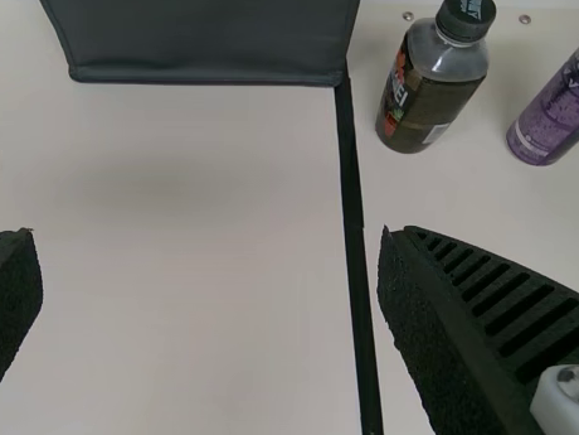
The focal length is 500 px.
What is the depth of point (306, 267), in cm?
45.7
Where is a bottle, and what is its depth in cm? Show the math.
Pixel: (438, 71)
Endpoints: (398, 54), (477, 87)
Size in the image = √((477 - 398)² + (87 - 54)²) = 86 px
True size ≈ 7.1 cm
Distance = focal length · true size / size in the image = 500 · 7.1 / 86 = 41.3 cm
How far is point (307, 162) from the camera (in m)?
0.51
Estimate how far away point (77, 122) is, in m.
0.52
